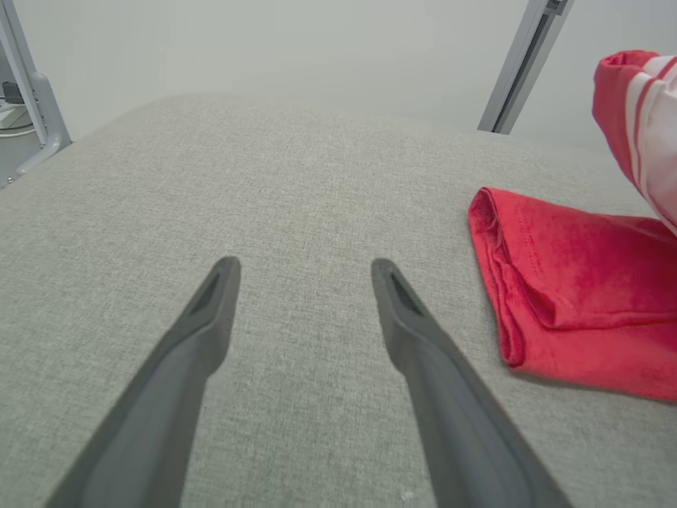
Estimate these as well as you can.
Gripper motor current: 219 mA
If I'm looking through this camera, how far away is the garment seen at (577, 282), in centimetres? Approx. 19.6 cm
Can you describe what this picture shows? Two dark gripper fingers reach over a grey fabric-like surface, with folded red cloth and a red and white striped item on the right and pale walls behind.
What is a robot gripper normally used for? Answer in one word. Grasping
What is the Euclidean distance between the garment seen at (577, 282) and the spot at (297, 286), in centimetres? Approx. 15.5 cm
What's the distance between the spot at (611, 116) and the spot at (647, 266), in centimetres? Approx. 8.8 cm
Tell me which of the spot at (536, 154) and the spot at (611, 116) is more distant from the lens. The spot at (536, 154)
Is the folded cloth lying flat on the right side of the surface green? No, the folded cloth on the right is red.
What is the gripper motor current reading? 219 mA
